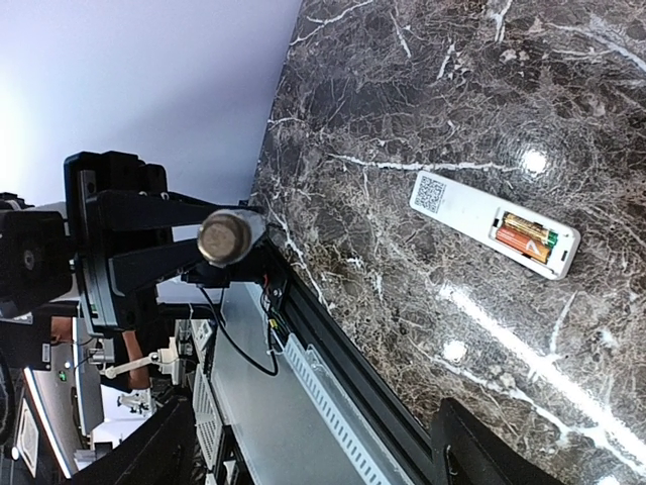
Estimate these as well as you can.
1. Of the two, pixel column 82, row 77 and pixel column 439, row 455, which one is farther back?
Pixel column 82, row 77.
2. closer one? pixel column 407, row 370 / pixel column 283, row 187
Pixel column 407, row 370.
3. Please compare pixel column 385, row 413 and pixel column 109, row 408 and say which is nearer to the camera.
Pixel column 385, row 413.
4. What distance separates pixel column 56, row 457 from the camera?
Around 438.6 cm.
